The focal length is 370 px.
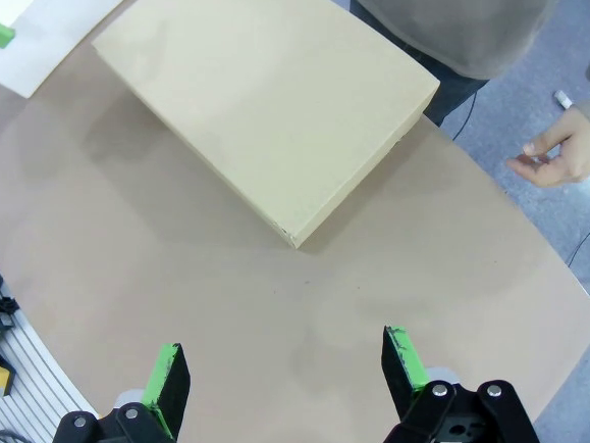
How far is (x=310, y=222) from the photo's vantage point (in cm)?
32.1

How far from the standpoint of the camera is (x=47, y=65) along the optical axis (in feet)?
1.58

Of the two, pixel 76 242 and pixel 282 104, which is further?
pixel 76 242

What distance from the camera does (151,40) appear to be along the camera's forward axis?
1.164 feet

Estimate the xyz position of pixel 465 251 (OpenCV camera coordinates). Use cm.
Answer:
(21.0, 3.7, 42.5)

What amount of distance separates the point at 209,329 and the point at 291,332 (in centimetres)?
10.0

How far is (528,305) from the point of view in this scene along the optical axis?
1.347 feet

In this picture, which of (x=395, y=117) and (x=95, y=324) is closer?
(x=395, y=117)

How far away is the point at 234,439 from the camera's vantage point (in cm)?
40.4

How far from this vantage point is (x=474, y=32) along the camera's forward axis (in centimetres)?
45.0

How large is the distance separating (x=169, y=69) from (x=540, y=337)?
556mm

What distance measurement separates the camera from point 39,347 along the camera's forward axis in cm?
56.9

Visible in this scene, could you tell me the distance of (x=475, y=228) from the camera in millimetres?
429

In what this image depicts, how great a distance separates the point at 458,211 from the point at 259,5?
1.104 feet

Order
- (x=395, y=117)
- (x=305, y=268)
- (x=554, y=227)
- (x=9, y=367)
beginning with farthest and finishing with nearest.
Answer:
(x=554, y=227)
(x=9, y=367)
(x=305, y=268)
(x=395, y=117)

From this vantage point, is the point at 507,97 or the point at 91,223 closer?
the point at 91,223

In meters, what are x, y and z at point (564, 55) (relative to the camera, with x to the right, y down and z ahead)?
(1.371, -0.840, 1.392)

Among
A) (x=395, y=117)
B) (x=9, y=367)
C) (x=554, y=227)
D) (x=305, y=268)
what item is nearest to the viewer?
(x=395, y=117)

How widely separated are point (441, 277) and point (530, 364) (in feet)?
0.60

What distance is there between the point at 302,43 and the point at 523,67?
62.01 inches

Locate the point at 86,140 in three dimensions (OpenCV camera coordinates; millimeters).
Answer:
(-304, -119, 474)

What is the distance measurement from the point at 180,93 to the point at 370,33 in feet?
0.66

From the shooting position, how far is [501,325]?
409 mm
